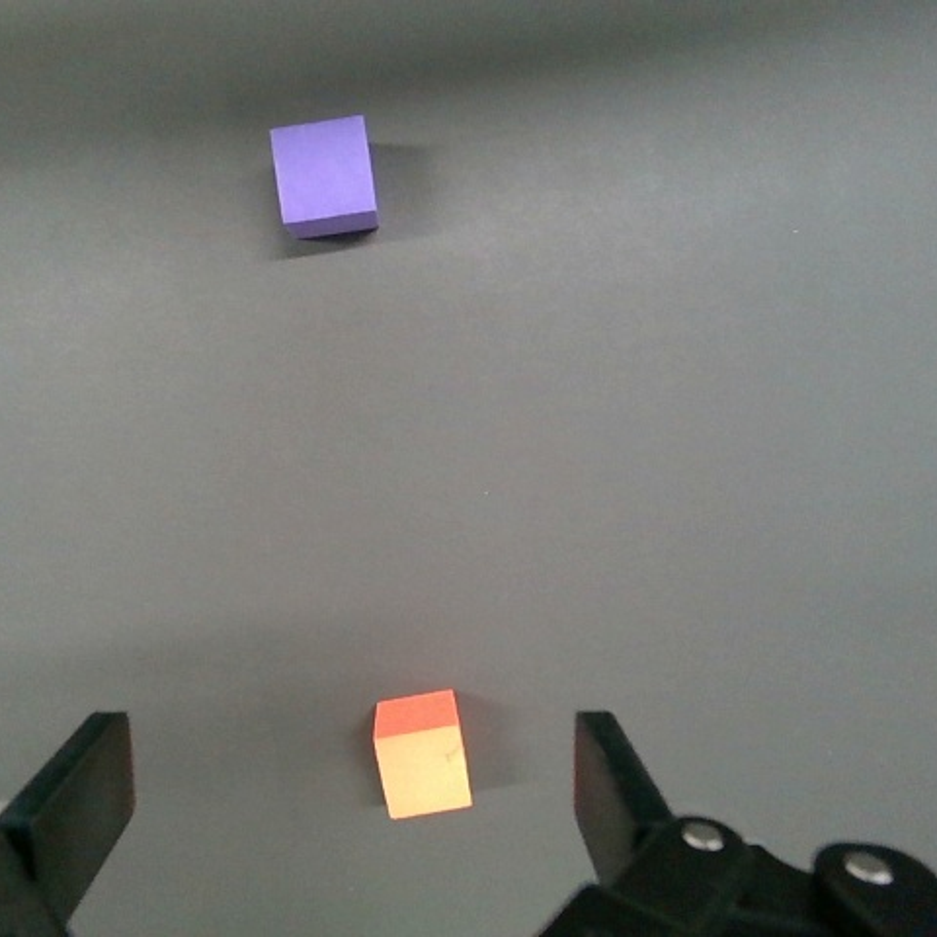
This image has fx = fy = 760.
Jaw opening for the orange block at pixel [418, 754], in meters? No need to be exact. ~0.06 m
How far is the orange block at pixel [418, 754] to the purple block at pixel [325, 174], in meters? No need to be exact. ~0.40 m
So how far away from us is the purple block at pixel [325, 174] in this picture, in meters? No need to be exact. ~0.49 m
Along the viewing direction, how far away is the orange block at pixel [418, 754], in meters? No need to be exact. ~0.54 m
